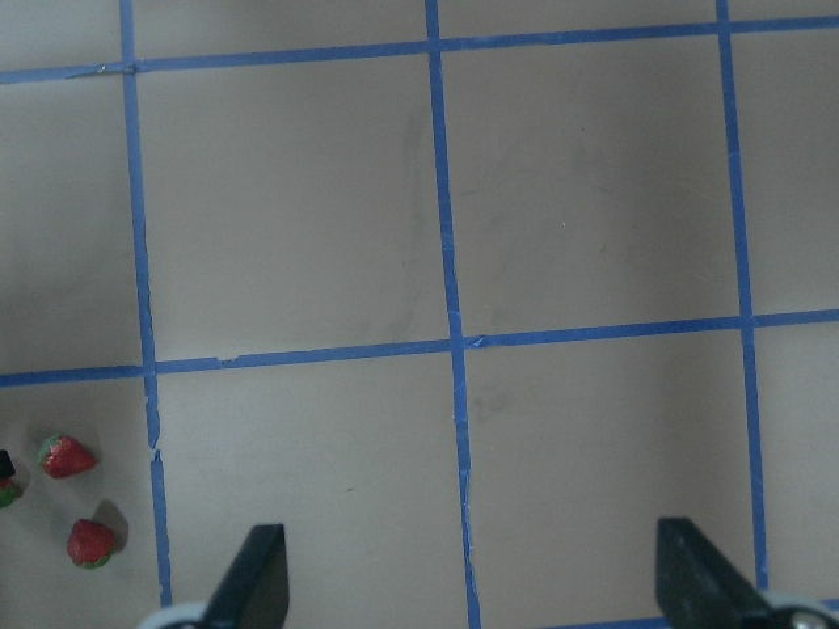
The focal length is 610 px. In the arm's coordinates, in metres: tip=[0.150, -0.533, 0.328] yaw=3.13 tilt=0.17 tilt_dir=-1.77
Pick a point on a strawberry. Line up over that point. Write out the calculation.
Strawberry: pixel (62, 457)
Where the gripper would land: (429, 415)
Error right in the image ~ -0.278 m
Error up in the image ~ -0.024 m
Image right, in the arm's axes = (cos(yaw), sin(yaw)) = (cos(3.13), sin(3.13)) = (-1.000, 0.012)
Image up, in the arm's axes = (-sin(yaw), cos(yaw)) = (-0.012, -1.000)
Move = error right * image right + error up * image up = -0.278 * (-1.000, 0.012) + (-0.024) * (-0.012, -1.000) = (0.278, 0.021) m
New position = tip + move = (0.150, -0.533) + (0.278, 0.021) = (0.428, -0.512) m
Length of the move = sqrt(0.278**2 + 0.021**2) = 0.279 m
Lined up to begin with (within 0.02 m)? 0.279 >= 0.02, so no
